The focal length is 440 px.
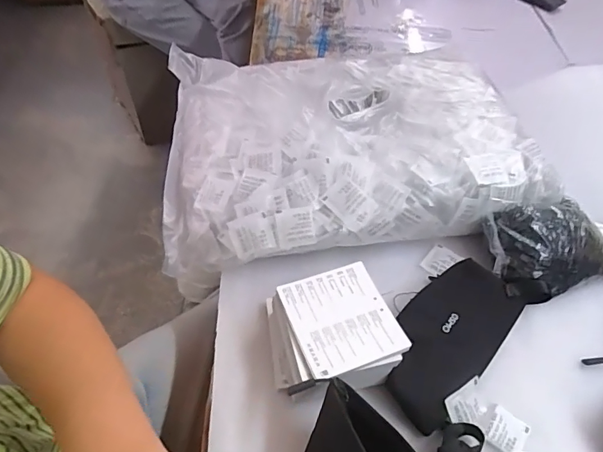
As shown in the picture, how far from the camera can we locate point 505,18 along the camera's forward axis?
38.93 inches

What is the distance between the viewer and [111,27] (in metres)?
1.491

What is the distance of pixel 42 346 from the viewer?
31.3 centimetres

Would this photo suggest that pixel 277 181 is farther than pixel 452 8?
No

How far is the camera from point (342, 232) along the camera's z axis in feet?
1.573

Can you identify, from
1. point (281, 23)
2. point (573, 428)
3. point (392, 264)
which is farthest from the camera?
point (281, 23)

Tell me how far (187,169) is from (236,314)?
19.0cm

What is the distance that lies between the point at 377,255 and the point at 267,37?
52.9 cm

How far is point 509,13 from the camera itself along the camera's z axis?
1006mm

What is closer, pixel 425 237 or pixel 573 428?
pixel 573 428

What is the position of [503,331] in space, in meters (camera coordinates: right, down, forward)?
(0.206, 0.108, 0.437)

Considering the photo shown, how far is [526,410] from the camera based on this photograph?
40.7 cm

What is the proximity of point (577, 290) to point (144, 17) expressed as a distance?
4.510 feet

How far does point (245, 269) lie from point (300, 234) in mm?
76

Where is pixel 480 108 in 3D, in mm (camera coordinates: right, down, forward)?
(229, -149, 581)

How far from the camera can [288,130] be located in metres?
0.518

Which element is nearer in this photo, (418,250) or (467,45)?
(418,250)

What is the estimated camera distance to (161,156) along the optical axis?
183.7 cm

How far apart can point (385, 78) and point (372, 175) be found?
0.202m

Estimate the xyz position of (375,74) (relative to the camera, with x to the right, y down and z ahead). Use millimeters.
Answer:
(103, -204, 631)

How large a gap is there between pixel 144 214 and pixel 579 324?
1.554 meters

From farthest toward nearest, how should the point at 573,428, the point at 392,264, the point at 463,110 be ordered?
the point at 463,110, the point at 392,264, the point at 573,428

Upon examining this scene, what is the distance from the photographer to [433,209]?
493 millimetres
